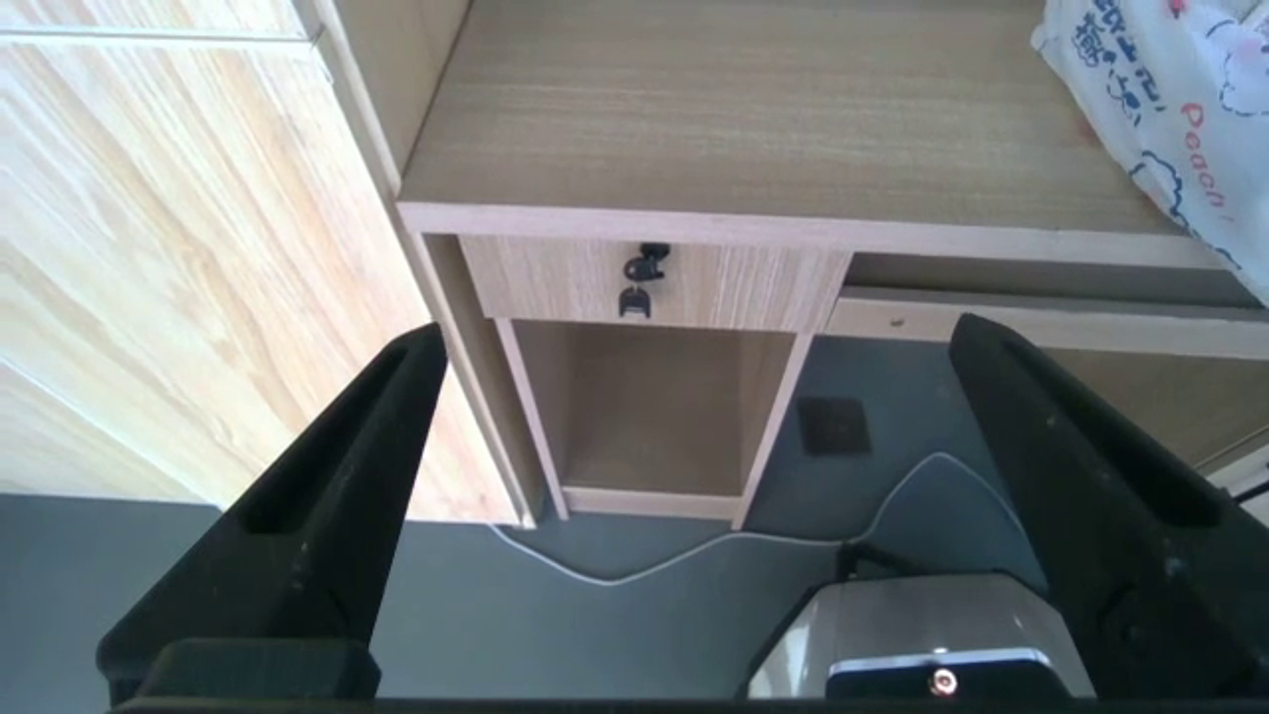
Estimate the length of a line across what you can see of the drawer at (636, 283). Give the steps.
Real size ≈ 28.3 cm
Endpoints: (473, 277), (837, 291)
Size in the image = √((837 - 473)² + (291 - 277)²) = 364 px
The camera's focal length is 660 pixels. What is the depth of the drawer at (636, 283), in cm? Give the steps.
Depth = focal length × real size / size in the image = 660 × 28.3 / 364 = 51.3 cm
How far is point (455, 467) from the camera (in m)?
0.788
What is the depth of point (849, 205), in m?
0.429
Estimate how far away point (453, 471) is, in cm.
79.4
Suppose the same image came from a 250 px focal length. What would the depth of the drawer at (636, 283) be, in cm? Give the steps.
Depth = focal length × real size / size in the image = 250 × 28.3 / 364 = 19.4 cm
